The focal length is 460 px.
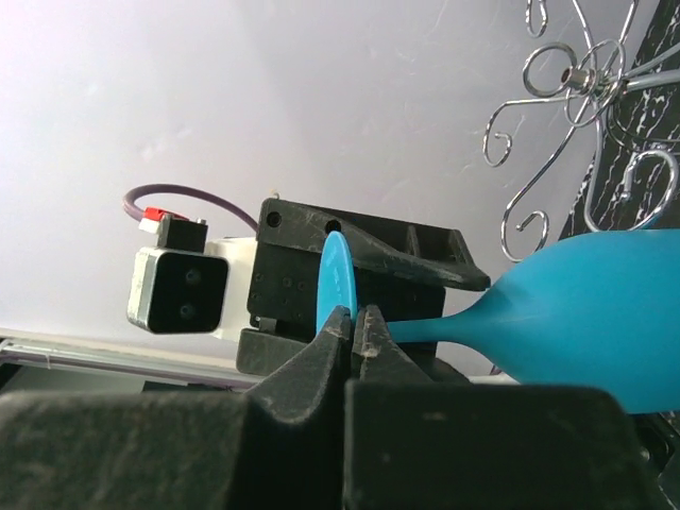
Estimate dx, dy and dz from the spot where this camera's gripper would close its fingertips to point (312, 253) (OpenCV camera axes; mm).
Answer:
(-18, -20, 83)

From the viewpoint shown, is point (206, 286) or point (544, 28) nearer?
point (206, 286)

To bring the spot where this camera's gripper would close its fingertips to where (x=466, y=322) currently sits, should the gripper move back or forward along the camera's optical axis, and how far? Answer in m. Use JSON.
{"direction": "forward", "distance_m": 0.023}

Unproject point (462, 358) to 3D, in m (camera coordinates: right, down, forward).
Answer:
(0.259, 0.218, 0.947)

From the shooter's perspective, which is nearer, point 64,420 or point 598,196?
point 64,420

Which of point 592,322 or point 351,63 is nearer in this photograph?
point 592,322

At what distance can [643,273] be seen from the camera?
159mm

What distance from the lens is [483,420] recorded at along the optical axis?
0.031m

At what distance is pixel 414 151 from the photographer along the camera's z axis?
2.501 feet

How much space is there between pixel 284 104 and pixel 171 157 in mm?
199

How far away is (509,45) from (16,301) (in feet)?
3.047

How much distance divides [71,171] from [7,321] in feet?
1.020

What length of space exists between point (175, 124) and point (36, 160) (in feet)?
0.727

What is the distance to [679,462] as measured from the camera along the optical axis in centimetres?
49.4

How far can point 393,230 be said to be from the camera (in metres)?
0.234

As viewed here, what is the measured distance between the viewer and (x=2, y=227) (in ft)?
2.587

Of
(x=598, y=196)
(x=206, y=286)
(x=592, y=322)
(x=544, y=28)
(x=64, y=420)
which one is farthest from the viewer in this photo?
(x=598, y=196)

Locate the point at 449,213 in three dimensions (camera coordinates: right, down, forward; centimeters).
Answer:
(19.7, -7.5, 80.7)

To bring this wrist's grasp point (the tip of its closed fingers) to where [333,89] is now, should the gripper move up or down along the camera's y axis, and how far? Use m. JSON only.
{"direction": "up", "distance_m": 0.276}

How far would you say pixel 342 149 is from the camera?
0.758 meters

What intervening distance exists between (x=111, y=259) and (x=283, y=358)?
696mm

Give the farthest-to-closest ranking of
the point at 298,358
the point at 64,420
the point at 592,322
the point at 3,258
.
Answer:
the point at 3,258
the point at 592,322
the point at 298,358
the point at 64,420

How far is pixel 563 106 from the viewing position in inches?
29.09

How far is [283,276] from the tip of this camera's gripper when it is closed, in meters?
0.094

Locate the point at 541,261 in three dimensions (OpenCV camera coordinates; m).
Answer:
(0.081, 0.003, 0.178)

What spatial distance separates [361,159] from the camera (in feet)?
2.510

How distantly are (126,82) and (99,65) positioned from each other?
0.041 metres
